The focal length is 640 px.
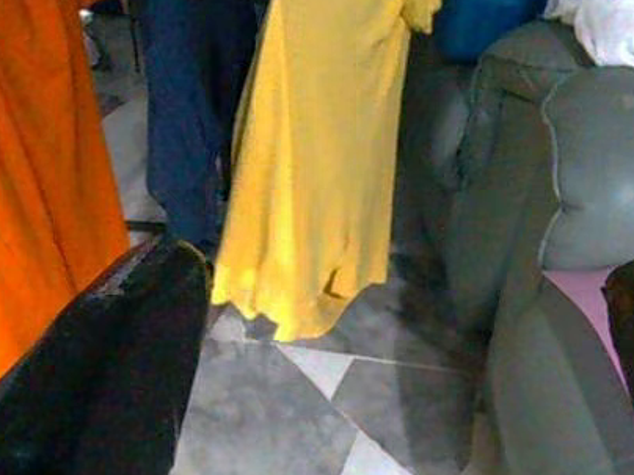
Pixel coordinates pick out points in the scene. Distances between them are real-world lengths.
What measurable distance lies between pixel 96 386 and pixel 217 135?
0.610 metres

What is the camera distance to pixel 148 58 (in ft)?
2.046

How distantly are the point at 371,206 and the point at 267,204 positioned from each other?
0.175 metres

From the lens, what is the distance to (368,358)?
109.0 centimetres

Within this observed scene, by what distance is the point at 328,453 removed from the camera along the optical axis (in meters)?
0.942

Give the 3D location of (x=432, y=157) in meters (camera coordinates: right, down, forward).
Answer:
(0.191, -0.131, 1.050)

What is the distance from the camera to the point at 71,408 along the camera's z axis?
0.062 meters

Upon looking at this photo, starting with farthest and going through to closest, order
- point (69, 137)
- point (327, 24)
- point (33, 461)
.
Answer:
point (69, 137) > point (327, 24) > point (33, 461)

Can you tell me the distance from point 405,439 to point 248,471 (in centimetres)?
23.9

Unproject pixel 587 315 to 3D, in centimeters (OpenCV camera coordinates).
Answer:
(24.1, 7.0, 55.3)

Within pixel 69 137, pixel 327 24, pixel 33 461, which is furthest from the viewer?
pixel 69 137

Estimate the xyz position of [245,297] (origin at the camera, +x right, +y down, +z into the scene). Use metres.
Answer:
(-0.080, 0.068, 0.736)

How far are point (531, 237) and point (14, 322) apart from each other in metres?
0.610

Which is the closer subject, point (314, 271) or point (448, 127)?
point (314, 271)

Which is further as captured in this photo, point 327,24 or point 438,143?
point 438,143

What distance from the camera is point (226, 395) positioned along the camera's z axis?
1012mm

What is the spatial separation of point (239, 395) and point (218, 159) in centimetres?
47.6

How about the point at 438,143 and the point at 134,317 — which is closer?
the point at 134,317

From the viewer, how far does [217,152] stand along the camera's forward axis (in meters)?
0.667

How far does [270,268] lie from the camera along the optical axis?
2.383 feet

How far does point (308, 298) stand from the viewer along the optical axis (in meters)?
0.778

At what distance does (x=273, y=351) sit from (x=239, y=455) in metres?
0.209

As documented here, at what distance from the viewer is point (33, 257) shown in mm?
767
